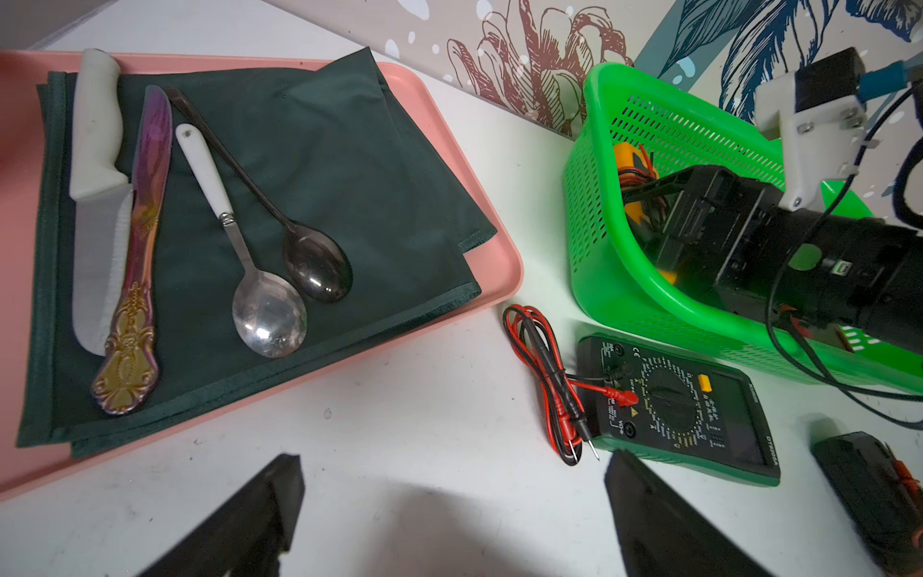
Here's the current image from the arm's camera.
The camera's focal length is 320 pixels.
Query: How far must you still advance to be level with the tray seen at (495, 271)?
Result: 18.9 cm
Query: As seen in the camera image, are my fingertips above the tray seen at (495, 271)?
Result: no
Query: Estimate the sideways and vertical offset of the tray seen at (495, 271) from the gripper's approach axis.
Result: right by 3.4 cm, down by 3.0 cm
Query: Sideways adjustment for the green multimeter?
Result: right by 18.5 cm
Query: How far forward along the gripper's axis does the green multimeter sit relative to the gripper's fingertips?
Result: 11.4 cm
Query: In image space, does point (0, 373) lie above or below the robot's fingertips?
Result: above
